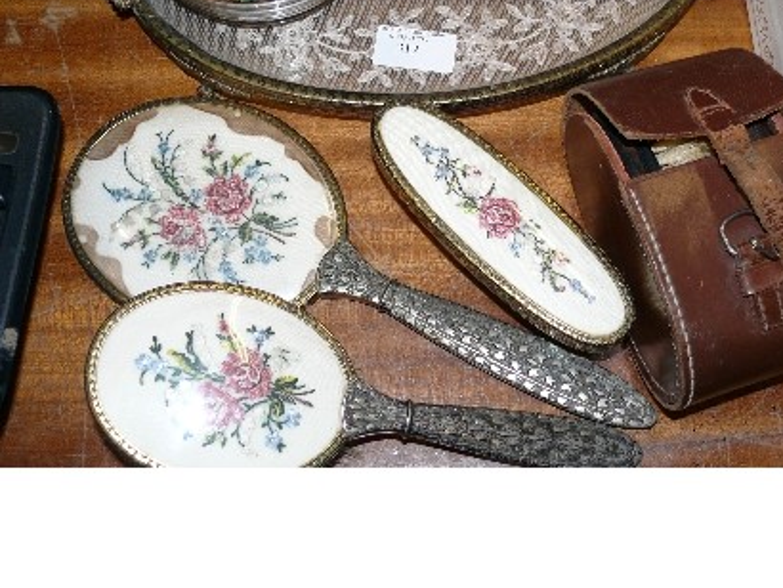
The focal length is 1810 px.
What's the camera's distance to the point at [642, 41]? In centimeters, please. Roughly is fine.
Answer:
79 cm
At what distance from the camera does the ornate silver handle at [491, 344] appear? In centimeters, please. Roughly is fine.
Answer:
72 cm
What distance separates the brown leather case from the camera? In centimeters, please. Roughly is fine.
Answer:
70 cm
